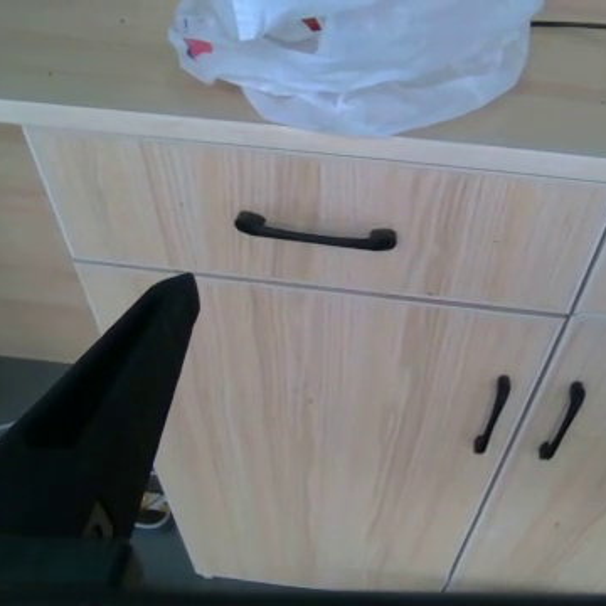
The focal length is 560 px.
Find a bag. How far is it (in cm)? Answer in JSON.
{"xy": [356, 59], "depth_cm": 35.6}
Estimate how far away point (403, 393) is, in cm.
59.8
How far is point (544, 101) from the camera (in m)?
0.456
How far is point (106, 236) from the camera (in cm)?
48.2
